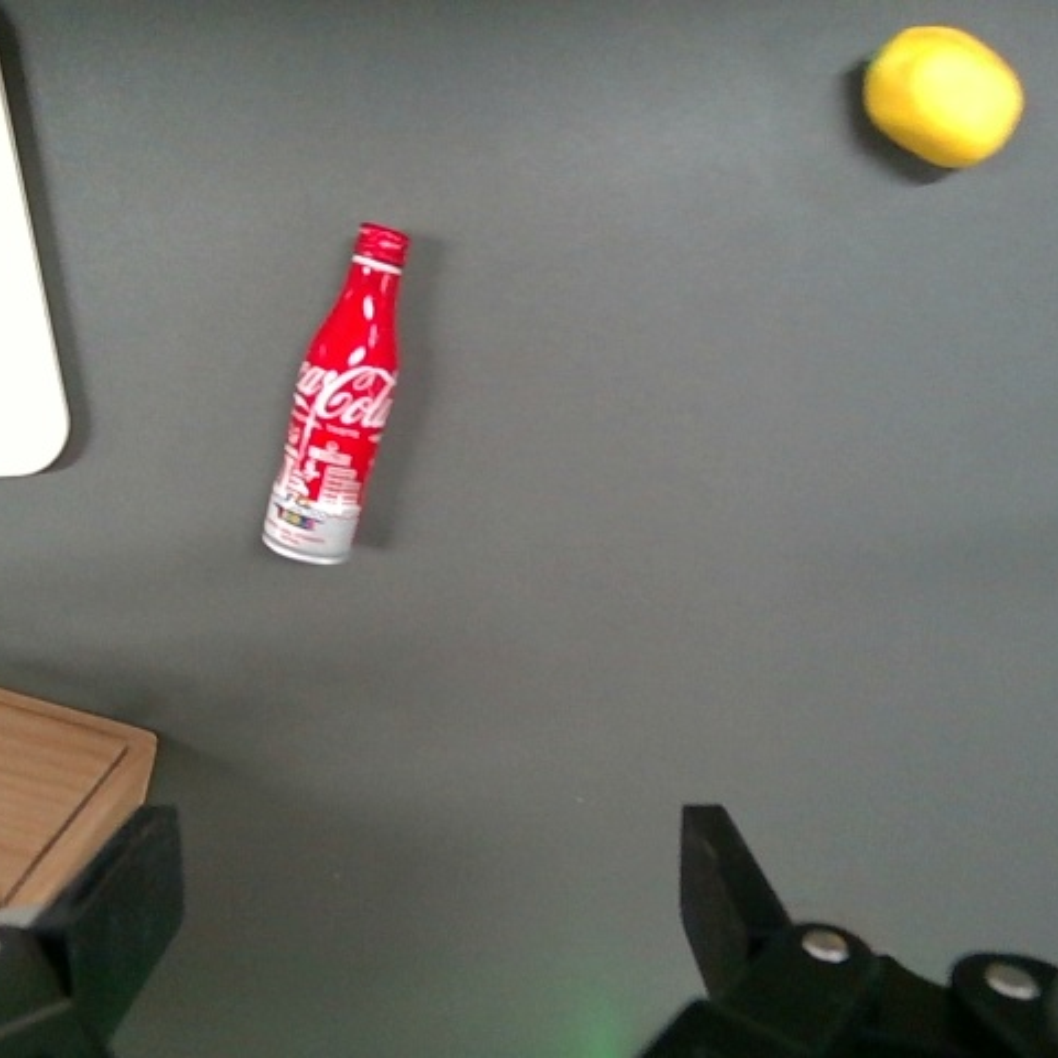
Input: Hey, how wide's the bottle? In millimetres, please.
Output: Roughly 50 millimetres.
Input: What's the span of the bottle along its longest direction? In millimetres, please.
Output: I'd guess 185 millimetres.
